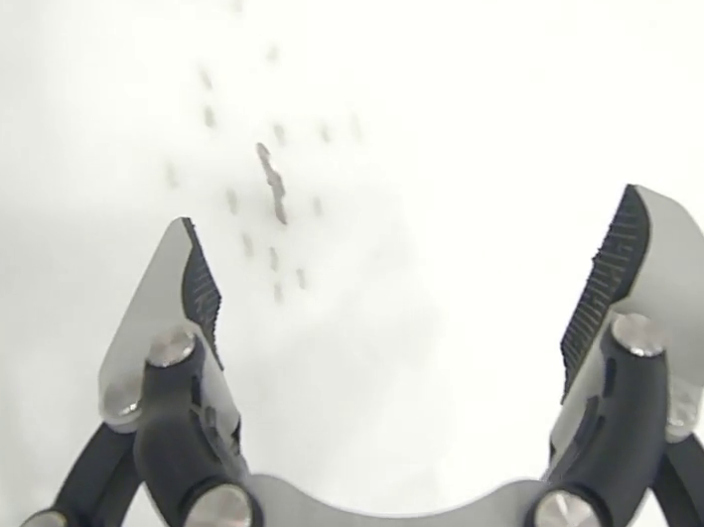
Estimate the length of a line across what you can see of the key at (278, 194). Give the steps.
Physical span ≈ 3.1 cm
Opposite edges: (262, 143), (287, 222)
Span in the image = sqrt((287 - 262)^2 + (222 - 143)^2) = 83 px
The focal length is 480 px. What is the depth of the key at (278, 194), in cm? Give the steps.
Depth = focal length * physical span / span in the image = 480 * 3.1 / 83 = 17.9 cm
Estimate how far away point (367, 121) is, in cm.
19.1
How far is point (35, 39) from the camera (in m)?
0.146
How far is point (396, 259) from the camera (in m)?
0.195
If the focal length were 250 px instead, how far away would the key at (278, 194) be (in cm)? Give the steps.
Depth = focal length * physical span / span in the image = 250 * 3.1 / 83 = 9.3 cm
